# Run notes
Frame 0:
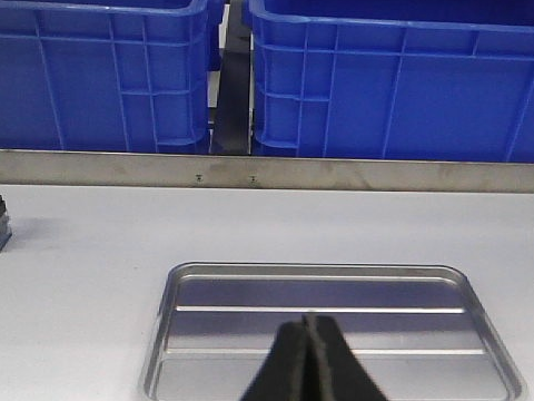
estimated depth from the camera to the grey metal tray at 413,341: 37.4 cm
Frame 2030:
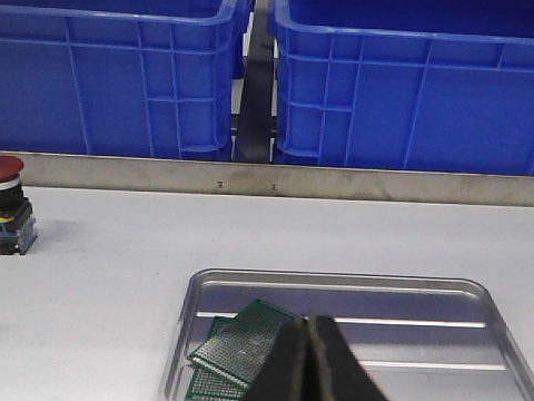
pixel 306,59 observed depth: 51.3 cm
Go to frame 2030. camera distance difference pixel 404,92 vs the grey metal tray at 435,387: 18.8 cm
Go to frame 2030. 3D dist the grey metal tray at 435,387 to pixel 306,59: 31.0 cm
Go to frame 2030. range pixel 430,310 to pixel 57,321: 27.4 cm
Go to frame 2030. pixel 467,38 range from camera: 49.7 cm
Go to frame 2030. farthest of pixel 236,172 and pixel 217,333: pixel 236,172
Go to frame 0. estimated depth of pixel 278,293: 42.0 cm
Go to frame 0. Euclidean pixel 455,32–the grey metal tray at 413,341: 29.1 cm
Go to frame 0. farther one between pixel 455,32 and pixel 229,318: pixel 455,32
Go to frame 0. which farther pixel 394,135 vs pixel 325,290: pixel 394,135
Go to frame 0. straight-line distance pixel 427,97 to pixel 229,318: 30.4 cm
